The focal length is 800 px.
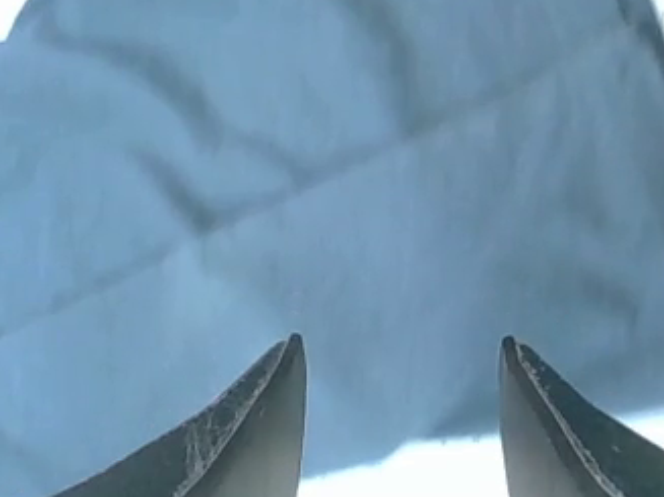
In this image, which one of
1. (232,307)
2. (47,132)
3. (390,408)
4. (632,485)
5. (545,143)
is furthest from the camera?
(47,132)

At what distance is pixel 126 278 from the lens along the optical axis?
0.386m

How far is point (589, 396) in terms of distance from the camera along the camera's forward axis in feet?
0.765

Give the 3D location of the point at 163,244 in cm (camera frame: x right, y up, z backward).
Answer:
(-7.5, 0.2, -37.0)

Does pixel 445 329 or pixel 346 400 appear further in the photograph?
pixel 346 400

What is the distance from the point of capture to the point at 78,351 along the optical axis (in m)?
0.406

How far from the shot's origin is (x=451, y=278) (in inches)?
10.58

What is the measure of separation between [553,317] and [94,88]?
0.878 feet

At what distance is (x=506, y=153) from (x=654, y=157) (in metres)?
0.050

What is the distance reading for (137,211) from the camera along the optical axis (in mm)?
385

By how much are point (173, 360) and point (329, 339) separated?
0.091 meters

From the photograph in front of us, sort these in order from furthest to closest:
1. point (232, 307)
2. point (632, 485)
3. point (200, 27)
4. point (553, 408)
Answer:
point (200, 27) → point (232, 307) → point (553, 408) → point (632, 485)

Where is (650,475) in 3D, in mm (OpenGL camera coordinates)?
(35, -25, -83)

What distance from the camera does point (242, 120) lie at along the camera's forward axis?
343 millimetres

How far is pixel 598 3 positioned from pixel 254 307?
0.576ft

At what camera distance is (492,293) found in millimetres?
258

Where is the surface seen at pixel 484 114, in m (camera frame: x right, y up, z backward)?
(0.052, 0.045, -0.266)

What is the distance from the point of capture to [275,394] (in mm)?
120

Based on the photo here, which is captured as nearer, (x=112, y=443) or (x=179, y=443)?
(x=179, y=443)

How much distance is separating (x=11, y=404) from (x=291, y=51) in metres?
0.253

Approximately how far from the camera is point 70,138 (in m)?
0.426

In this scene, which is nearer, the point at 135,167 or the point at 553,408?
the point at 553,408

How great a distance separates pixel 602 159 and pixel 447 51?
0.072 metres
